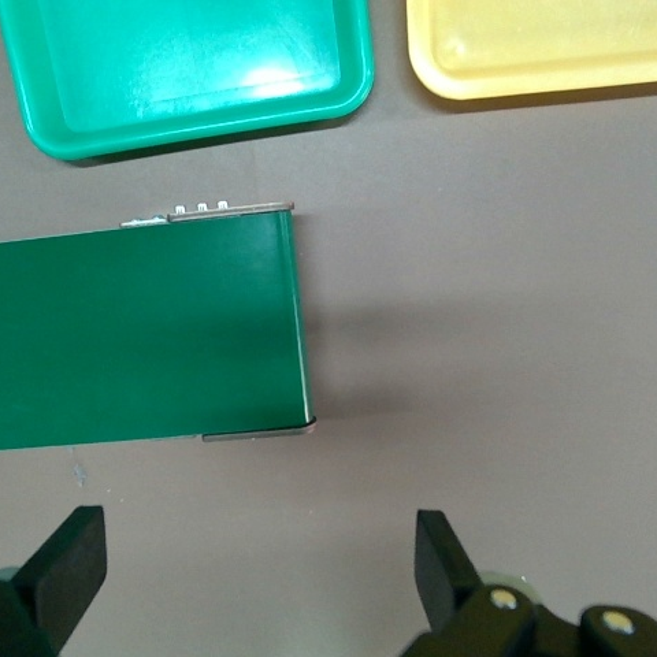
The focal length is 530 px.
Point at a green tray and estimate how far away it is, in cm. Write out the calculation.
Pixel: (115, 75)
Opposite edges: (14, 79), (371, 79)
Apparent span = 371 - 14 = 357 px
True span ~ 25.2 cm
Distance from the camera = focal length * true span / apparent span = 530 * 25.2 / 357 = 37.4 cm
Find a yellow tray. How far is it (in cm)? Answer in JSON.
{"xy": [475, 48], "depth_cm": 37.7}
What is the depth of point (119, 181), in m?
0.41
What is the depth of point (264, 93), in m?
0.39
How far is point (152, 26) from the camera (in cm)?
38.3
